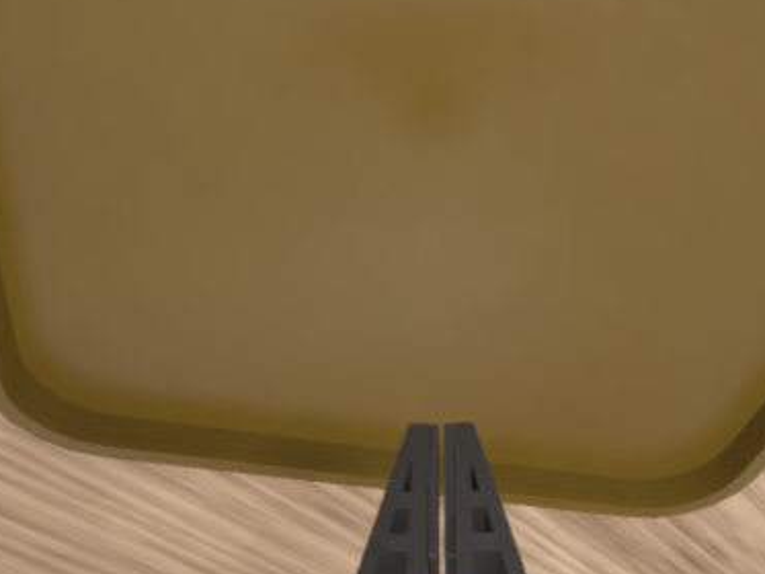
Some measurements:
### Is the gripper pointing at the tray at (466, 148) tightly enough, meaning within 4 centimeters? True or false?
true

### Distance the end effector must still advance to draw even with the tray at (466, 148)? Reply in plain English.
The axial distance from the jaws to the tray at (466, 148) is 6.5 centimeters.

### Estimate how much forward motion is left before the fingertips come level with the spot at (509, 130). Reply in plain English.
Moving straight along its axis, the tool tip reaches the level of the spot at (509, 130) after 6.5 centimeters.

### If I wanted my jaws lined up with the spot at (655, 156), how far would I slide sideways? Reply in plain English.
The lateral offset of the spot at (655, 156) from the gripper fingertips is 5.3 centimeters right.

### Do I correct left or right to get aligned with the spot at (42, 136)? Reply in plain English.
To center on the spot at (42, 136), the arm must translate left.

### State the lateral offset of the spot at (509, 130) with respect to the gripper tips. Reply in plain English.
Centering the tool tip on the spot at (509, 130) calls for a sideways translation of 1.6 centimeters right.

